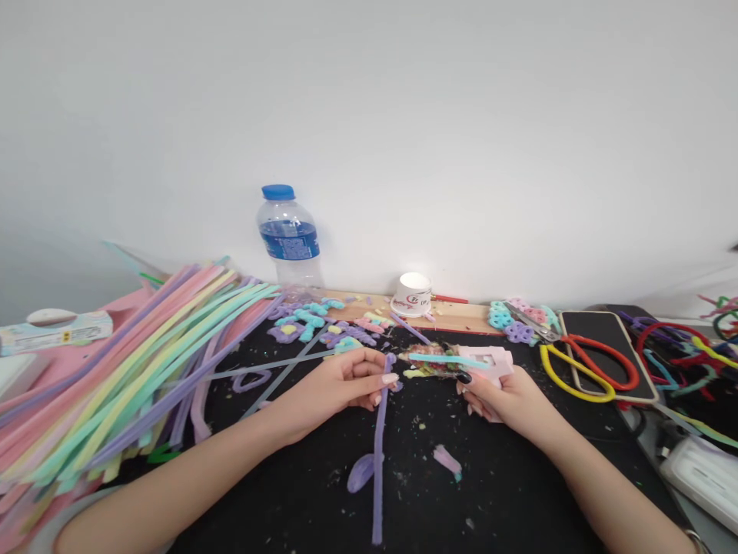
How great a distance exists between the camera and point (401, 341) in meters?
0.35

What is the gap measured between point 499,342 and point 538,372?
6.9 centimetres

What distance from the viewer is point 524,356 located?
318mm

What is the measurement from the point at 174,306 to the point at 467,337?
1.277 ft

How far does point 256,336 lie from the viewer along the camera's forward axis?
359 mm

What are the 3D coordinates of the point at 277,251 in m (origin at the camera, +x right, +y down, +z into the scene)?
(-0.110, -0.042, 0.328)

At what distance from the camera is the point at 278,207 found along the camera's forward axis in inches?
11.96

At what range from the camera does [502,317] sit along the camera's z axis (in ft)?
1.20

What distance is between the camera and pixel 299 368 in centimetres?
31.8

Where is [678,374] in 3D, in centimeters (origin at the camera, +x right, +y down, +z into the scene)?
(41.1, 17.3, 25.6)

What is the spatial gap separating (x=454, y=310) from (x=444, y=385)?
0.541 ft

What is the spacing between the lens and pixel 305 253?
332 millimetres

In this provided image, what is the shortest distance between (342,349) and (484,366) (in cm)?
18.3

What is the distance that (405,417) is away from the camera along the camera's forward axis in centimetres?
25.7

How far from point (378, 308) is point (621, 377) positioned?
0.35 meters

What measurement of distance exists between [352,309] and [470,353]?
0.762 feet

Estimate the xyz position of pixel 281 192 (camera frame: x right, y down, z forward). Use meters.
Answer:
(-0.093, -0.123, 0.288)

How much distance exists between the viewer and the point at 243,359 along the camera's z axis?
33.4cm

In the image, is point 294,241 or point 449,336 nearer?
point 294,241
